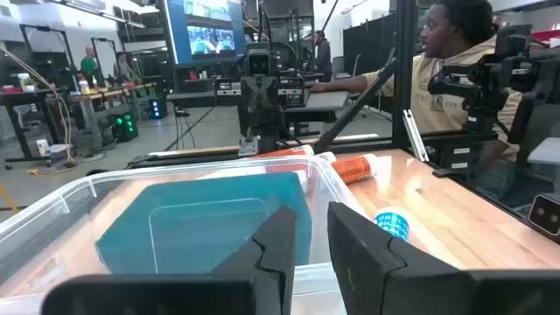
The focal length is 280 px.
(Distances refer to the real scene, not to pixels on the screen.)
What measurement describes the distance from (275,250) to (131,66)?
17.895 feet

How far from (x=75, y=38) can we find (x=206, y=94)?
4477 millimetres

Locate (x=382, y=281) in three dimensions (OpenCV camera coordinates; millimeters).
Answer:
(22, 26, 60)

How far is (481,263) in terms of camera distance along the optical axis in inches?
13.87

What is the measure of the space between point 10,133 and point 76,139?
1046mm

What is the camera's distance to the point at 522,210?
0.469m

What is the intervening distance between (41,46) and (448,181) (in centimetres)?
512.2

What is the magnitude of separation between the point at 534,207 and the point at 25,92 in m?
4.674

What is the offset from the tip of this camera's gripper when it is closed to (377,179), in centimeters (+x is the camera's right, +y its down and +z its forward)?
(19.9, 2.4, 51.4)

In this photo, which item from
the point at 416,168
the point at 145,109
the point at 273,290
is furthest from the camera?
the point at 145,109

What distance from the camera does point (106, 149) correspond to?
12.619 ft

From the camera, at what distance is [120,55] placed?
4546 millimetres

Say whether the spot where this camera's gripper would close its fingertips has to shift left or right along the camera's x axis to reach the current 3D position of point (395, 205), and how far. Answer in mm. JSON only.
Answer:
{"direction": "right", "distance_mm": 196}

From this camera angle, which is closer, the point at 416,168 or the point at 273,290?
the point at 273,290

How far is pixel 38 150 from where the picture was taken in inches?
137.74

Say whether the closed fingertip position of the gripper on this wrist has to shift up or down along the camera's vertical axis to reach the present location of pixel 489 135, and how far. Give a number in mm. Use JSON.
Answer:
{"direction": "up", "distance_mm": 88}

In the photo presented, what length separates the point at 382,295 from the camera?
61 millimetres

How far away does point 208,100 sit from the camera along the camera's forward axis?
1194mm

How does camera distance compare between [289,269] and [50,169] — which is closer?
[289,269]

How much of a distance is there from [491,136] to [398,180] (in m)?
0.375

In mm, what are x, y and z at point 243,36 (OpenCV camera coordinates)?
(-204, -652, 1486)

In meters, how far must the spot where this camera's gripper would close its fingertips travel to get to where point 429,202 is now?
0.487

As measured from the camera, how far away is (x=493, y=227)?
16.82 inches

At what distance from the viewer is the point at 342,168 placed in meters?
0.598

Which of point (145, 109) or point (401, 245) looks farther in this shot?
point (145, 109)

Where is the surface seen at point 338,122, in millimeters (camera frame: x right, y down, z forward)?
(156, -107, 795)

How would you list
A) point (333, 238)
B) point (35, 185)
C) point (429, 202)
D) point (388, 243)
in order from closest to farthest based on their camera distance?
1. point (388, 243)
2. point (333, 238)
3. point (429, 202)
4. point (35, 185)
